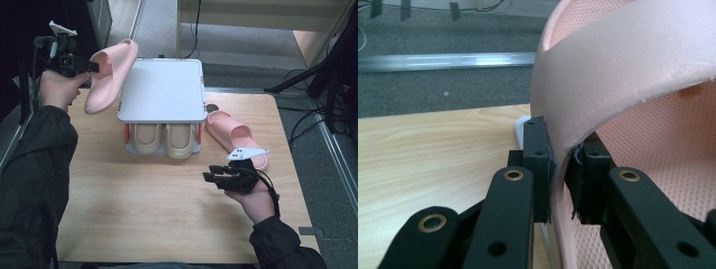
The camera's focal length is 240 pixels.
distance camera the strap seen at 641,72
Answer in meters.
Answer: 0.079
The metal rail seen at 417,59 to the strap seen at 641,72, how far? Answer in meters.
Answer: 1.275
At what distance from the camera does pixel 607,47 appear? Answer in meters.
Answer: 0.088
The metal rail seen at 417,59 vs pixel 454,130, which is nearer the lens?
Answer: pixel 454,130
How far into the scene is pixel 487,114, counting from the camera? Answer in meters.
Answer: 0.378
